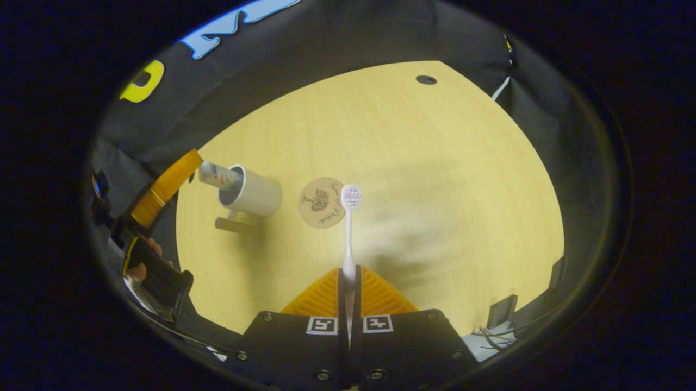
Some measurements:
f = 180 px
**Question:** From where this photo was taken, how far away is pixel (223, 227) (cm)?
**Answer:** 24

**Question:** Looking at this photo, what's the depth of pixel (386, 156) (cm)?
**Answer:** 29

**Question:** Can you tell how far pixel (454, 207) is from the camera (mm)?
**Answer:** 237

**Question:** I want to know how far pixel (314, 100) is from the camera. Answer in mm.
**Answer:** 379

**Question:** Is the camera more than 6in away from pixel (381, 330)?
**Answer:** No.

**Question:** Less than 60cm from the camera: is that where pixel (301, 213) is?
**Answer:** Yes.

